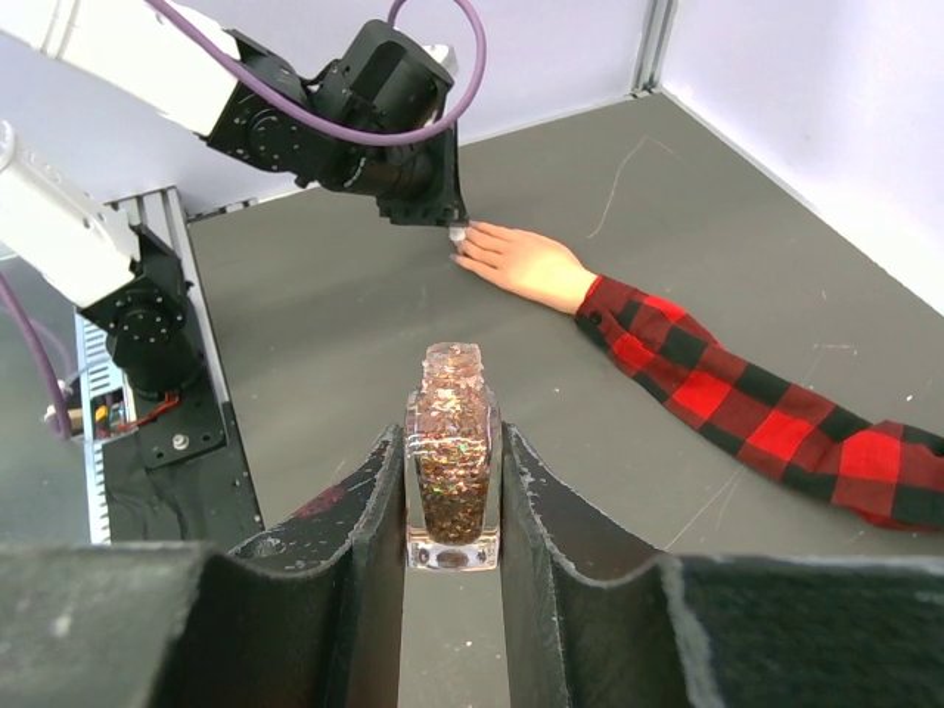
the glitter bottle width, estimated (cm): 2
